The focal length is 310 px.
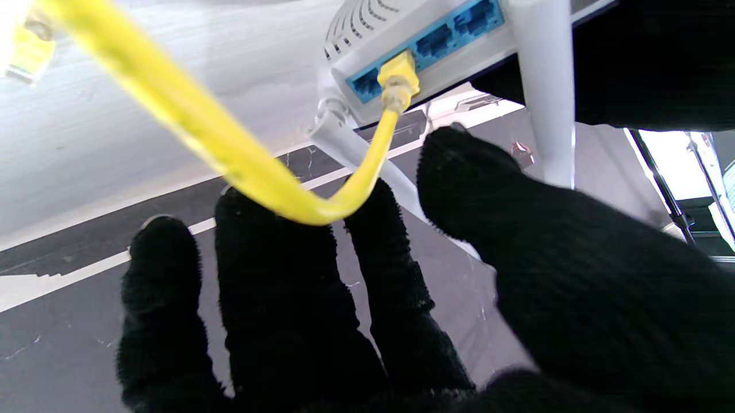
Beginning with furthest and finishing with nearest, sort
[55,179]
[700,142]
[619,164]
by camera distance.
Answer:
[700,142], [619,164], [55,179]

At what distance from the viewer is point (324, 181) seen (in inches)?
18.39

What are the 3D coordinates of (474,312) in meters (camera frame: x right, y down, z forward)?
(0.183, 0.174, 0.520)

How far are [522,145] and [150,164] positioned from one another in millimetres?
637

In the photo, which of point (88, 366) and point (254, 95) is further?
point (88, 366)

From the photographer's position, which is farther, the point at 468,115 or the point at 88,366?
the point at 468,115

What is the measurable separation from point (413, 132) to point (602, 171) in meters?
0.532

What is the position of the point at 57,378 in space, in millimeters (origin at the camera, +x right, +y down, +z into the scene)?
(-334, 186, 334)

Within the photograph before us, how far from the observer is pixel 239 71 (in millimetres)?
234

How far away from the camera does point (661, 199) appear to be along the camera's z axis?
827 mm

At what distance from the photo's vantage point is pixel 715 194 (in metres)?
1.211

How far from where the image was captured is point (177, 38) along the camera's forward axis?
171 mm

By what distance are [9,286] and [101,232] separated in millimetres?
101

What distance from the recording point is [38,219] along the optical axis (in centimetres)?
30.7

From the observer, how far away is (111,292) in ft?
1.192

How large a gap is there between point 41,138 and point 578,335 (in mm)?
286

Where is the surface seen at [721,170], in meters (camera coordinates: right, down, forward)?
(1.431, -0.148, 1.223)

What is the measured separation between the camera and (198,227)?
0.405m

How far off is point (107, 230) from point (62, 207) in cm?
6.1

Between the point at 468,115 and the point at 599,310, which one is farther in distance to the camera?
the point at 468,115

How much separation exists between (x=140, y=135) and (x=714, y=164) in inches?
71.81

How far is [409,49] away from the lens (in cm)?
11.5

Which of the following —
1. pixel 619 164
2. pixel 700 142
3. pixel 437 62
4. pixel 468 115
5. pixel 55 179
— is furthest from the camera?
pixel 700 142
